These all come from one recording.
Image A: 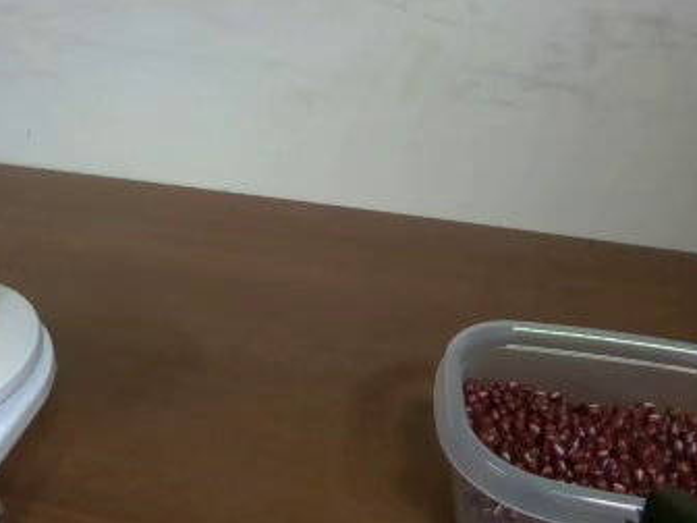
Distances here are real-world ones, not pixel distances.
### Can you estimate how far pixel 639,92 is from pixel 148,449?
About 47.4 centimeters.

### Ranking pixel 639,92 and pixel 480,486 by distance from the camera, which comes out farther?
Pixel 639,92.

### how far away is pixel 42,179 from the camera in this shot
About 62.6 centimeters.

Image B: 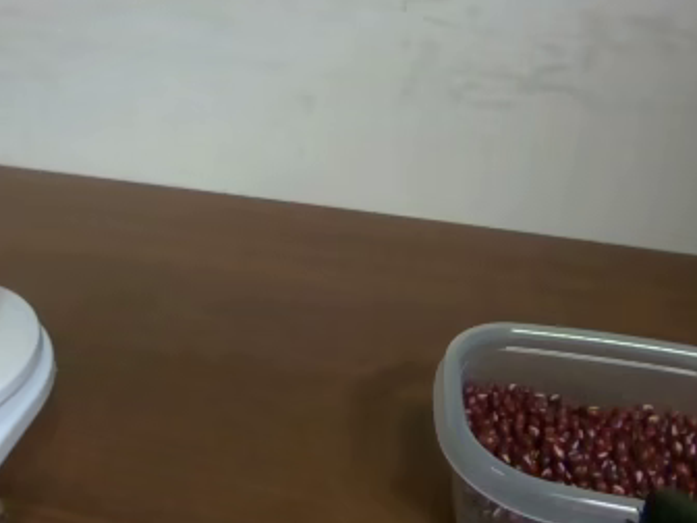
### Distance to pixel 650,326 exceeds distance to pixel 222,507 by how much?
About 19.0 centimeters.

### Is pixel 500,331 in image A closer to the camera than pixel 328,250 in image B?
Yep.

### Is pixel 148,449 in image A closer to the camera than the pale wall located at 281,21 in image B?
Yep.

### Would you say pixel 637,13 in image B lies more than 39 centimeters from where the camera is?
Yep.

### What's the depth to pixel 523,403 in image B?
About 32.9 centimeters.

